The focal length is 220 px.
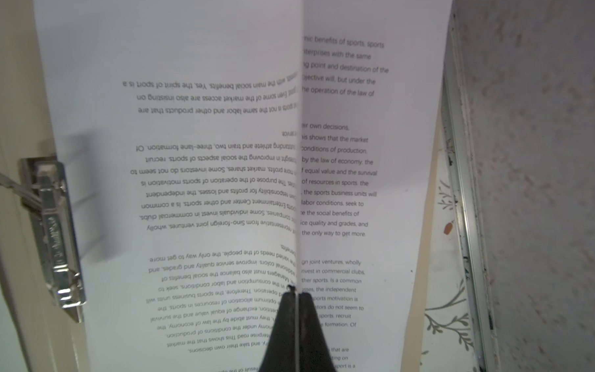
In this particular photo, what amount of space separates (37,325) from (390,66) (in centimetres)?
26.2

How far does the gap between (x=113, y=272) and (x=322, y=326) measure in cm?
13.6

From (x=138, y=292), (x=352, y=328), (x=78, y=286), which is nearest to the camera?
(x=78, y=286)

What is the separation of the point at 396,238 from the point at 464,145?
0.12 meters

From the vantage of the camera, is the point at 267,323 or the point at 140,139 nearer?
the point at 140,139

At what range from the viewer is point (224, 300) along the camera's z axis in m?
0.15

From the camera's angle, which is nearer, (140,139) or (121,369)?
(140,139)

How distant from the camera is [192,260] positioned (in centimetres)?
14.0

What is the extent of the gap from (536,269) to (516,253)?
0.01 m

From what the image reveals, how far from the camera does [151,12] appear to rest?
0.11 metres

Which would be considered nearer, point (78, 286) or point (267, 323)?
point (78, 286)

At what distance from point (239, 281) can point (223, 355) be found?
52 millimetres

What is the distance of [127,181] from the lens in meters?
0.12

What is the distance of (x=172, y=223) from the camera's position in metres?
0.13

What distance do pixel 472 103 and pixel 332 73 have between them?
0.14m

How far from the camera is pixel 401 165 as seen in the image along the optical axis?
0.14m

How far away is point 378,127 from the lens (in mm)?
135

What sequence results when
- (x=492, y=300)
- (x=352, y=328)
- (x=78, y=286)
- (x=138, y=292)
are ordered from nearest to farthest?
(x=78, y=286), (x=138, y=292), (x=352, y=328), (x=492, y=300)

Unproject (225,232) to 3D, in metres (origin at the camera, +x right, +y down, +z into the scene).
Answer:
(-0.045, 0.027, 0.140)

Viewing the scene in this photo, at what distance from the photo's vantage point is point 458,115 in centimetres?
18.9

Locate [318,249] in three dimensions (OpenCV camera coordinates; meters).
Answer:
(0.013, 0.039, 0.146)

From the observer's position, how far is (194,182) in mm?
131

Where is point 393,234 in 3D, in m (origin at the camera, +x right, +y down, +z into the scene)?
(0.064, 0.030, 0.149)
